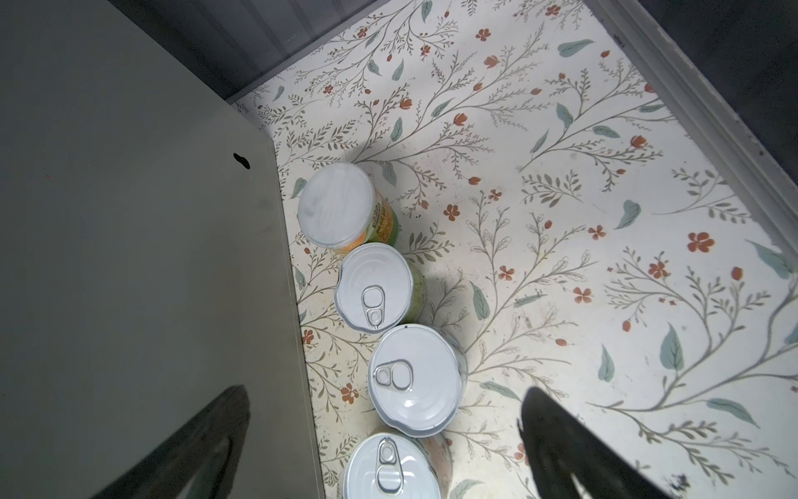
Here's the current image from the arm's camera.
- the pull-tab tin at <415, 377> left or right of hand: right
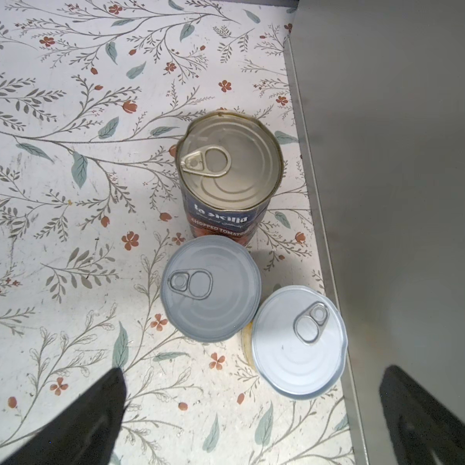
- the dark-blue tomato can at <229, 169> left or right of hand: left
